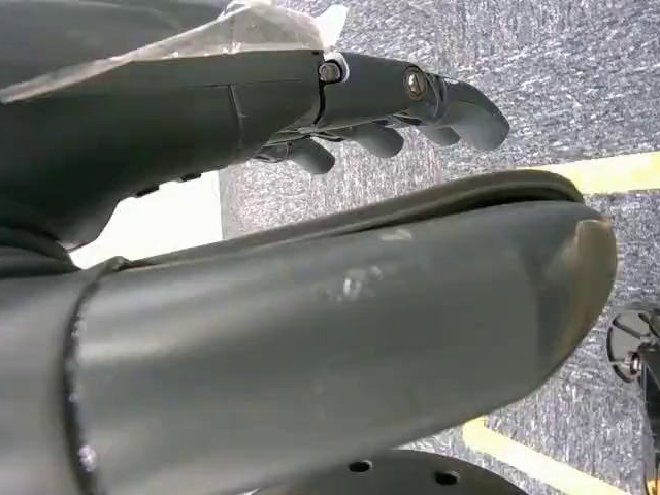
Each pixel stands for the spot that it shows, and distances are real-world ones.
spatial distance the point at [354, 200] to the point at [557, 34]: 58 cm.
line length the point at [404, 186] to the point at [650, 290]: 52 cm.
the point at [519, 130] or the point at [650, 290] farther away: The point at [519, 130].
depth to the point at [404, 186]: 95 cm.
